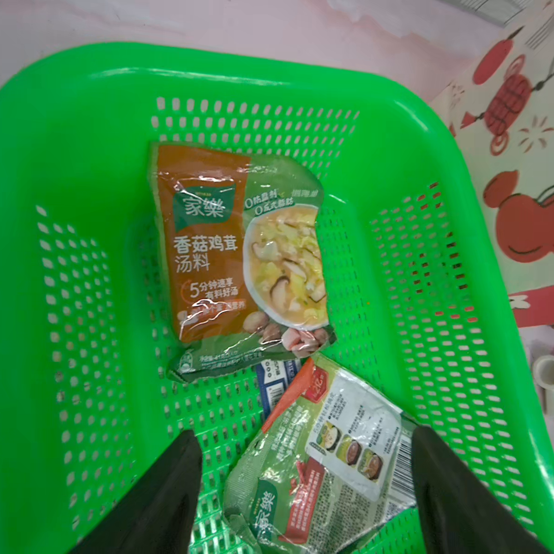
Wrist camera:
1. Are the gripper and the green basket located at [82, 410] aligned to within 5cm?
No
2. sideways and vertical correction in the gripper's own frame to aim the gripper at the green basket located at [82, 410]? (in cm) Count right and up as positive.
-10.1, -2.8
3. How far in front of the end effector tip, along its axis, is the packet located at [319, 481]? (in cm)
7.2
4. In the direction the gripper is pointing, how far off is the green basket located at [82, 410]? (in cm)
3.6
